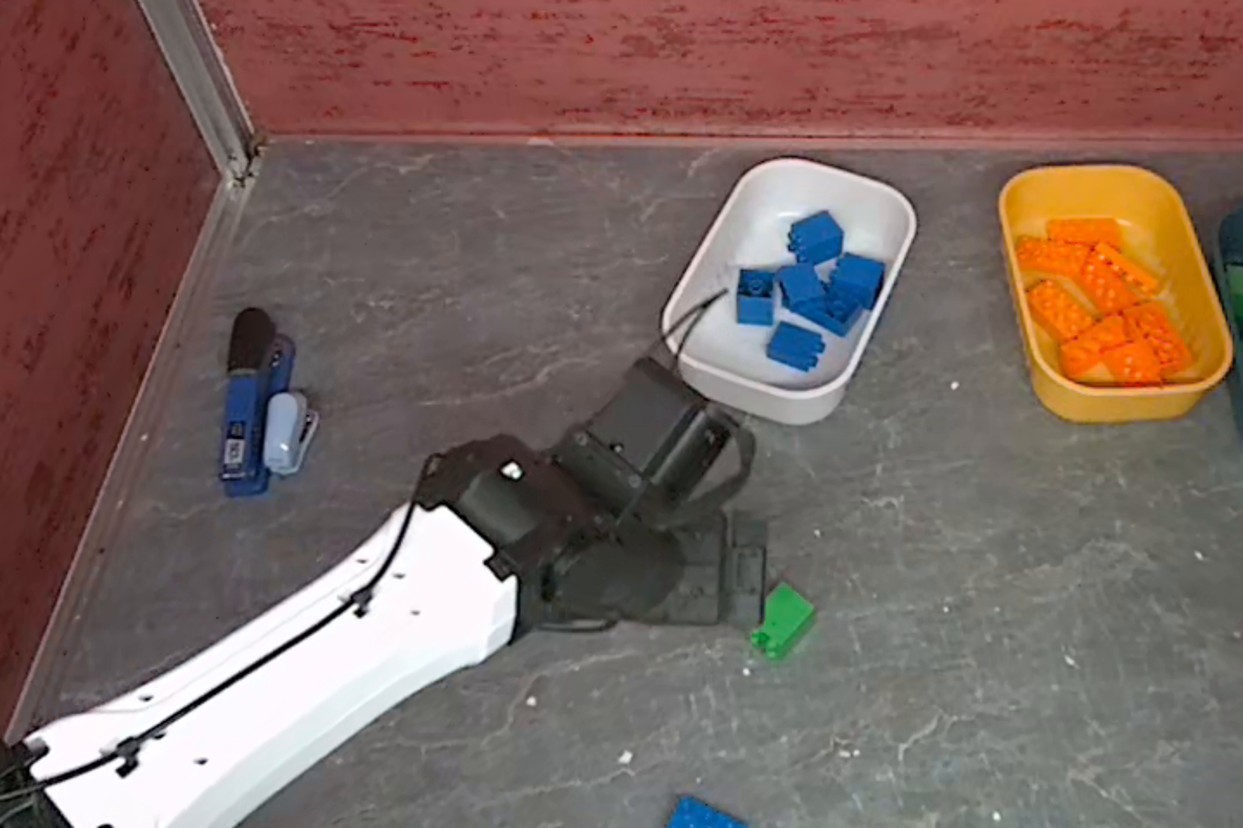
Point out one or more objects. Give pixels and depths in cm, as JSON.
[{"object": "blue lego long", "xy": [816, 232], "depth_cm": 114.2}, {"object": "green lego large", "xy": [780, 616], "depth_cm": 90.4}, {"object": "blue lego", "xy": [854, 282], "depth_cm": 109.7}, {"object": "orange lego", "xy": [1107, 358], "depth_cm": 107.9}, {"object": "orange lego", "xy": [1051, 298], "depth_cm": 109.8}, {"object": "yellow plastic bin", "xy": [1150, 206], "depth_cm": 113.7}]
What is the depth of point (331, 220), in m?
1.180
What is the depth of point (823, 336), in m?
1.085
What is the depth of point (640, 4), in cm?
113.6
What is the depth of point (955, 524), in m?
0.983
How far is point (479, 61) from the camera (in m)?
1.194
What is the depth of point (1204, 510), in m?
0.994
